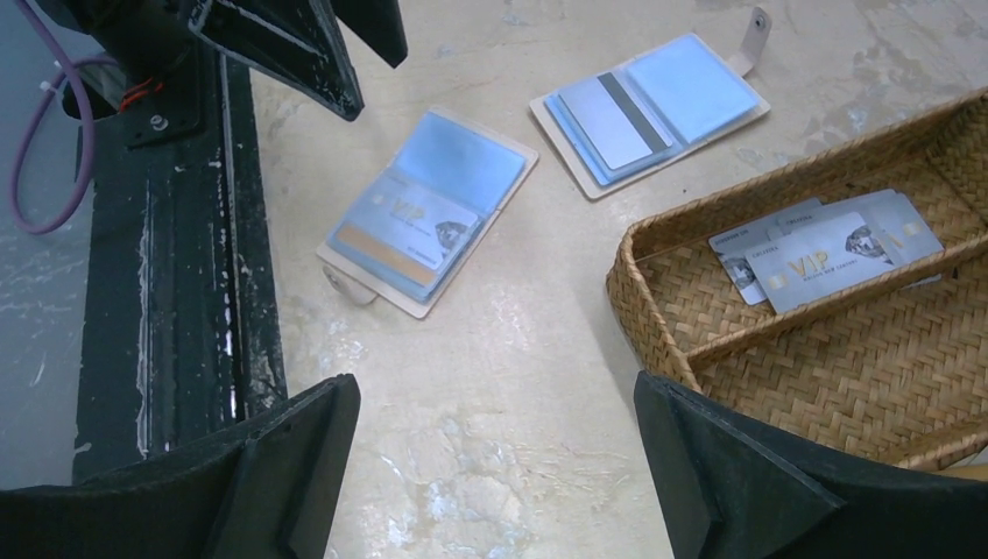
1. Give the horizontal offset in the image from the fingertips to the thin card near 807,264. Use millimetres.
206 millimetres right to line up with the thin card near 807,264.
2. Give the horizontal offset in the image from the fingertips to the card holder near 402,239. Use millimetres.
68 millimetres left to line up with the card holder near 402,239.
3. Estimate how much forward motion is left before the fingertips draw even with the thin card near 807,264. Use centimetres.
Looks like 16.8 centimetres.
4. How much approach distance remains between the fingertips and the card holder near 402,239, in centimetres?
21.2 centimetres ahead.
